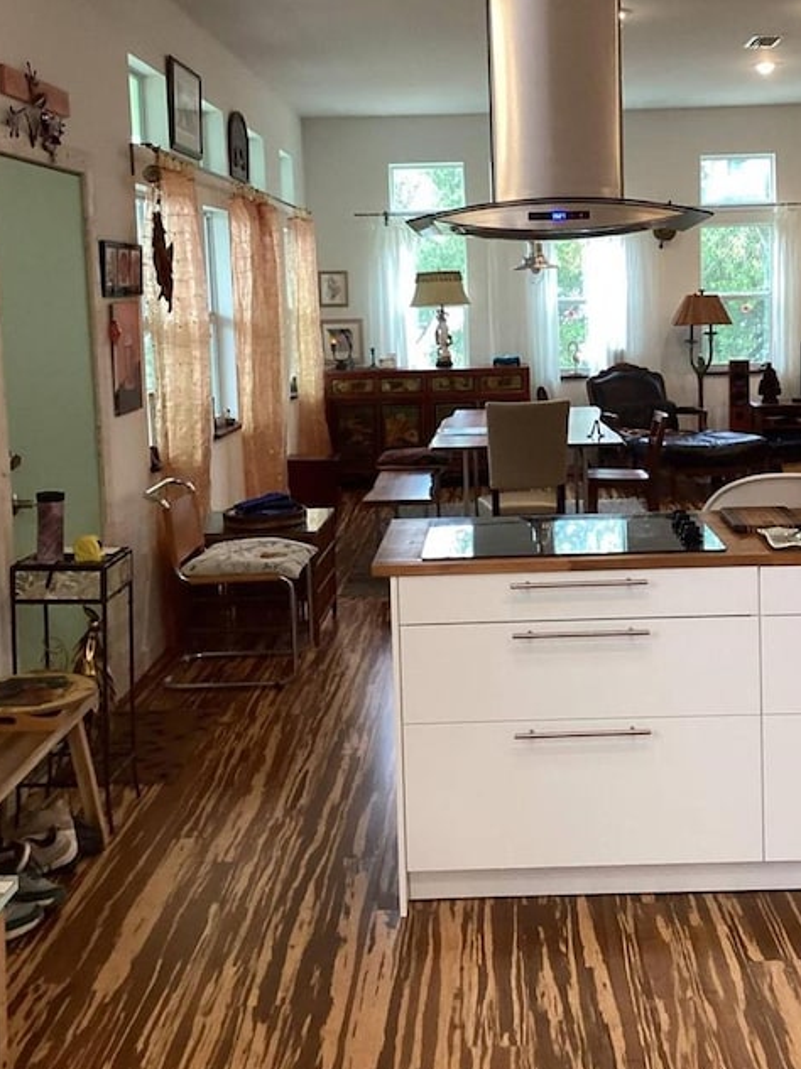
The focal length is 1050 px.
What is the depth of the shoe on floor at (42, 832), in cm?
271.7
